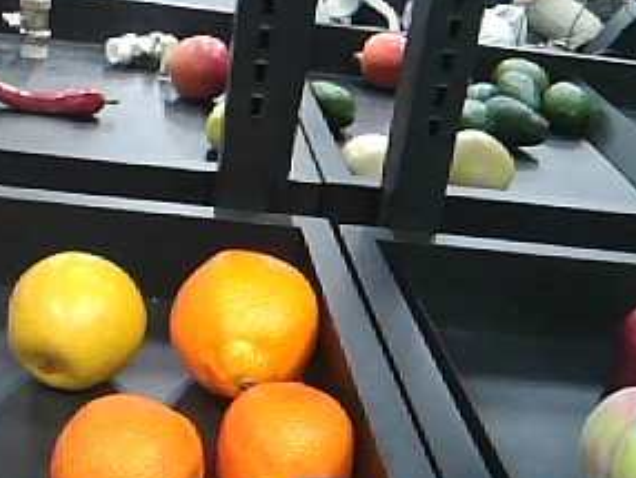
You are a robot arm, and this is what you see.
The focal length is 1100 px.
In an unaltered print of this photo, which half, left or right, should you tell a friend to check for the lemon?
Left.
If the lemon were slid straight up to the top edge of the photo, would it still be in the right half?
No.
